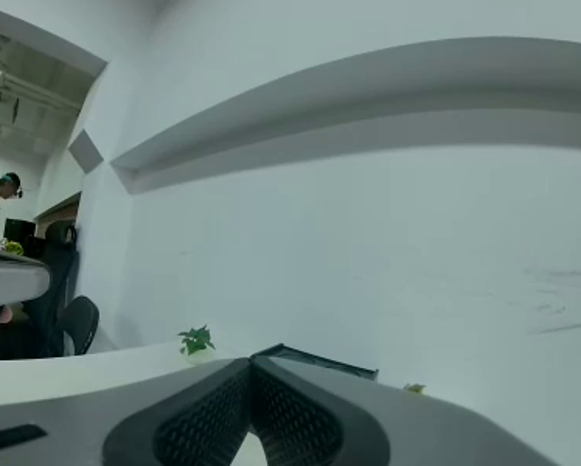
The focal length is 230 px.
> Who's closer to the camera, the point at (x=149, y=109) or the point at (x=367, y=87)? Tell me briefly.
Going with the point at (x=367, y=87).
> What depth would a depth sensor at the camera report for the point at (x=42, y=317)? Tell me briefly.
It's 72.6 centimetres away.
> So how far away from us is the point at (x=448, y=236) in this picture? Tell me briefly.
I'd say 45.2 centimetres.
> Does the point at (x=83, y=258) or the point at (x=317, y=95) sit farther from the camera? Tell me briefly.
I think the point at (x=83, y=258).
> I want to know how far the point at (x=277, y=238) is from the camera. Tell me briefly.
It's 63.5 centimetres away.
